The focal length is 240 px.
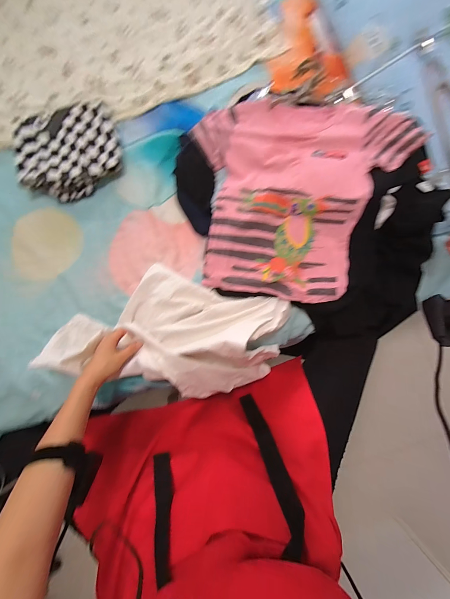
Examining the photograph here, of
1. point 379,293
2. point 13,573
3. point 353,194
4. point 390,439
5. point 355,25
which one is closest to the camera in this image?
point 13,573

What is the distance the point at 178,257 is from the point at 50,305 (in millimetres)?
298

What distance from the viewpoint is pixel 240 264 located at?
0.471 m

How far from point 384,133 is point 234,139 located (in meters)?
0.280

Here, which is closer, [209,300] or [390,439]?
[209,300]

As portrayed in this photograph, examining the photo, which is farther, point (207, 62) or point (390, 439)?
point (390, 439)

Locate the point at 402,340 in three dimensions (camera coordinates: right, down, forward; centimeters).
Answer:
(63.4, 14.8, 85.3)

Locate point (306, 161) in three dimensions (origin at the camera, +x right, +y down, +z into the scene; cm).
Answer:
(15.3, -25.9, 44.6)

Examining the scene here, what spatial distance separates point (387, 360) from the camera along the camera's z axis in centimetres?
89.6

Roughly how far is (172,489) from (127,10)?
3.645 ft

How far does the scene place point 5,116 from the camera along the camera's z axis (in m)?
0.579

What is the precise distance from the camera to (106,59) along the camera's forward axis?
0.595 meters

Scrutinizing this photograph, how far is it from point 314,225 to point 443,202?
0.239m

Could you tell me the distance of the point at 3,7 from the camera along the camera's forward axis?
0.638m

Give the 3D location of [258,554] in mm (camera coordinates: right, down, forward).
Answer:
(41, 313, 292)

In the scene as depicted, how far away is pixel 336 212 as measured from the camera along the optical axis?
1.438ft

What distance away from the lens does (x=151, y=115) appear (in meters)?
0.561

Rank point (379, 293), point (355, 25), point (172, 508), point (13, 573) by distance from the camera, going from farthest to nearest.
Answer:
1. point (355, 25)
2. point (379, 293)
3. point (172, 508)
4. point (13, 573)

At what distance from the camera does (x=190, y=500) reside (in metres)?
0.377

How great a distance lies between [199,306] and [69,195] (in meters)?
0.397

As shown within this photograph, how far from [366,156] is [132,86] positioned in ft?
1.835

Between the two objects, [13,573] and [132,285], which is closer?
[13,573]

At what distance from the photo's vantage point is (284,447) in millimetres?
420
